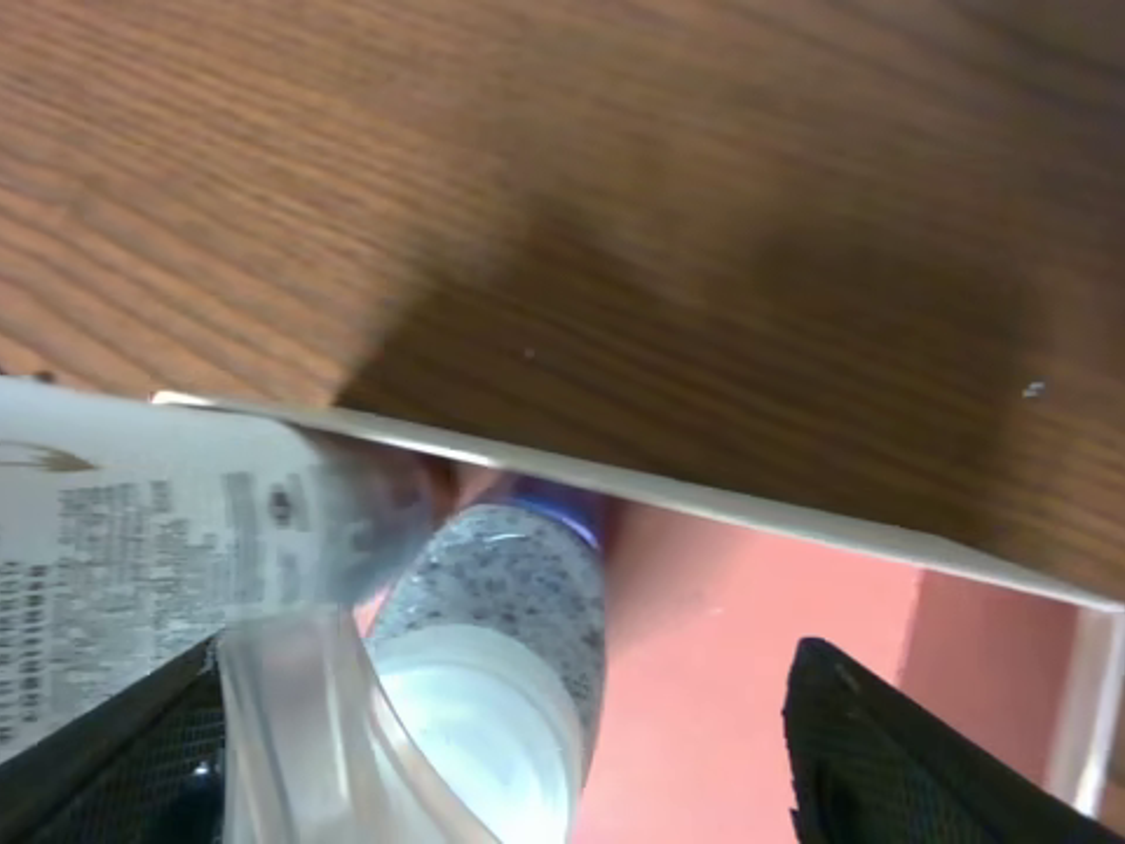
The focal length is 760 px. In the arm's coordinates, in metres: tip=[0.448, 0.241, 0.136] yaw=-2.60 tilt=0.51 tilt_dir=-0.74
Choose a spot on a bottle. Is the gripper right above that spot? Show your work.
Bottle: at (495, 596)
Spot straight below the gripper: (554, 626)
Error right in the picture ≈ -0.012 m
Error up in the picture ≈ 0.004 m
Picture right, in the arm's axes = (cos(yaw), sin(yaw)) = (cos(-2.60), sin(-2.60)) = (-0.857, -0.516)
Picture up, in the arm's axes = (-sin(yaw), cos(yaw)) = (0.516, -0.857)
Move = error right × picture right + error up × picture up = -0.012 × (-0.857, -0.516) + 0.004 × (0.516, -0.857) = (0.012, 0.003) m
New position = tip + move = (0.448, 0.241) + (0.012, 0.003) = (0.460, 0.244) m
Distance to move = √(0.012² + 0.003²) = 0.012 m
Lined up (within 0.02 m)? 0.012 < 0.02, so yes
